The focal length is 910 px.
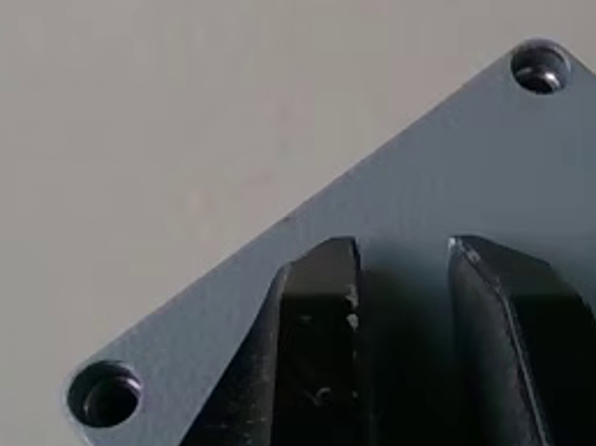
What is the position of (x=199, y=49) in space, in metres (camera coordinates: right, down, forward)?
(-0.021, -0.037, 0.196)

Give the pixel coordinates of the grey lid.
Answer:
(502, 149)

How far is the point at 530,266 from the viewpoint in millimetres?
90

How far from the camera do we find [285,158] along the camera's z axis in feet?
0.603

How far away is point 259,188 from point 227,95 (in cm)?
2.4

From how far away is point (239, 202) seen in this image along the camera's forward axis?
7.00 inches

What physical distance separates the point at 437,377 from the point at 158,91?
10.9 centimetres

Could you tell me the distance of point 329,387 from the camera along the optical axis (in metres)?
0.069

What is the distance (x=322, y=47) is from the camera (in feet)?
0.654

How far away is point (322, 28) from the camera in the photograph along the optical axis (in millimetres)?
202

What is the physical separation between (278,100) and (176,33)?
0.028 meters

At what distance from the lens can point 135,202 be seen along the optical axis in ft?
0.574

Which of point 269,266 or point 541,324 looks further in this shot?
point 269,266

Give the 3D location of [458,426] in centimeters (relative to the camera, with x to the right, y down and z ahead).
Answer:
(1.7, 2.1, 9.6)

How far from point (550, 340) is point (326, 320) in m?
0.018

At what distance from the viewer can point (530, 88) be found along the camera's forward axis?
12.4cm
